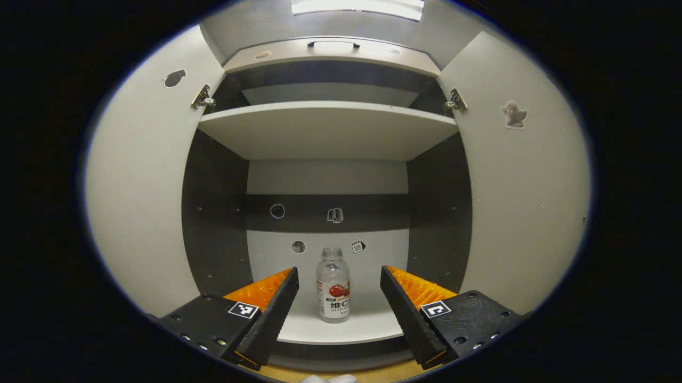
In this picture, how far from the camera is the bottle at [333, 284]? 9.9 inches
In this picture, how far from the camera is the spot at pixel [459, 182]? 10.4 inches
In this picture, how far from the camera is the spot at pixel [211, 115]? 7.8 inches
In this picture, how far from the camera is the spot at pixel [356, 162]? 18.6 inches
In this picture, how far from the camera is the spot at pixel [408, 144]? 14.1 inches
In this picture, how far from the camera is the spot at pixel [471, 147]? 8.4 inches
